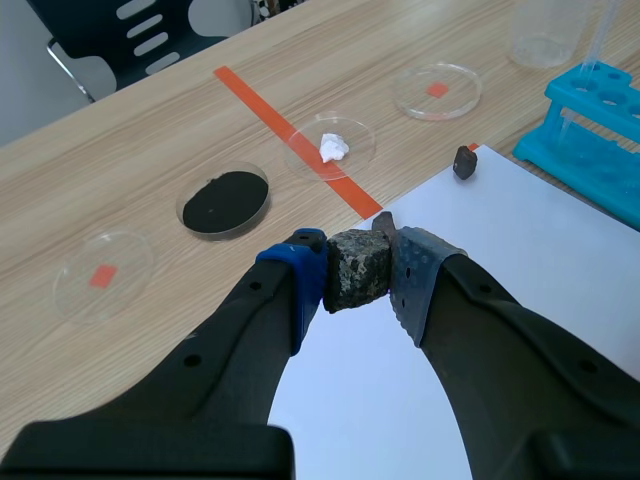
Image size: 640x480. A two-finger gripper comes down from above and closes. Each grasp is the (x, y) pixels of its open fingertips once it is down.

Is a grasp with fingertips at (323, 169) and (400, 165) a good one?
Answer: No

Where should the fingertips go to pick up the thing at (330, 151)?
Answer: [[311, 155], [359, 147]]

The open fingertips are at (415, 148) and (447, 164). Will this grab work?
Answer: No

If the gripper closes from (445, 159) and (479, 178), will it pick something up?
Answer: Yes

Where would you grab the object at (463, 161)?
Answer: [[441, 165], [488, 171]]

